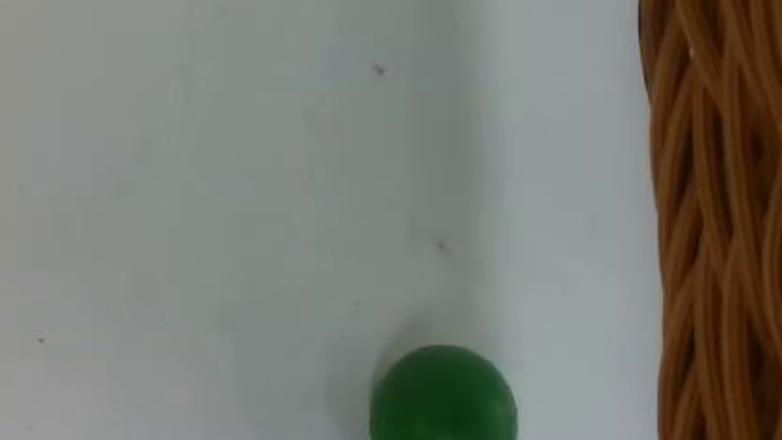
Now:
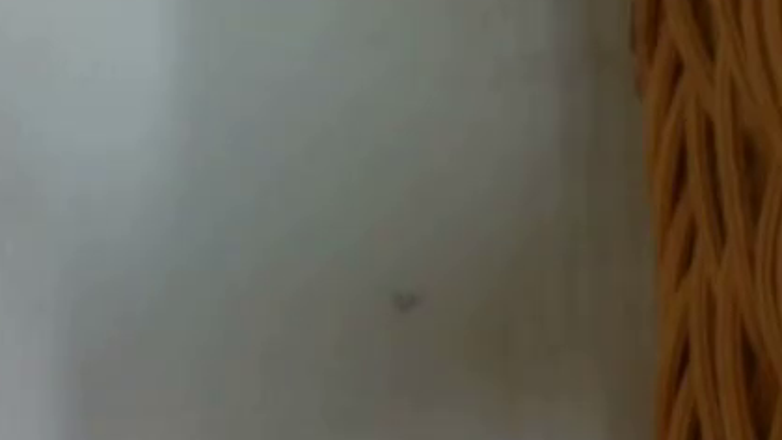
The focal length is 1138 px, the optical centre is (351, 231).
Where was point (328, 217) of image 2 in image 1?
[343, 26]
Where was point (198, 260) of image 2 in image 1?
[293, 37]
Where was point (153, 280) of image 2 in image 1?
[276, 43]
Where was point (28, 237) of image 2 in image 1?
[231, 22]
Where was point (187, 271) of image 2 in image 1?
[289, 41]
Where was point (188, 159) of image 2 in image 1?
out of view
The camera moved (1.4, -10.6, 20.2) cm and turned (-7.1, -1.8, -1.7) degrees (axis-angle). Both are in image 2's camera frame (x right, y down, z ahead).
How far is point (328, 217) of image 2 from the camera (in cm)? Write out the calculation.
In image 1: (343, 26)
Lens distortion: small
Corrected for the turn = (343, 26) rotated by (7.1, 1.8, 1.7) degrees = (388, -123)
Shift in y = -123 - 217 = -340 px
Pixels from centre = -123 - 231 = -354 px
Depth = (focal length × move down - pixels from centre × move ahead) / shift = (1138 × (-10.6) - (-354) × 20.2) / (-340) = (-12062.8 - (-7150.8)) / (-340) = -4912 / (-340) = 14.4 cm
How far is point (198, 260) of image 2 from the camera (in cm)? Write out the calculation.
In image 1: (293, 37)
Lens distortion: small
Corrected for the turn = (293, 37) rotated by (7.1, 1.8, 1.7) degrees = (336, -113)
Shift in y = -113 - 260 = -373 px
Pixels from centre = -113 - 231 = -344 px
Depth = (focal length × move down - pixels from centre × move ahead) / shift = (1138 × (-10.6) - (-344) × 20.2) / (-373) = (-12062.8 - (-6948.8)) / (-373) = -5114 / (-373) = 13.7 cm
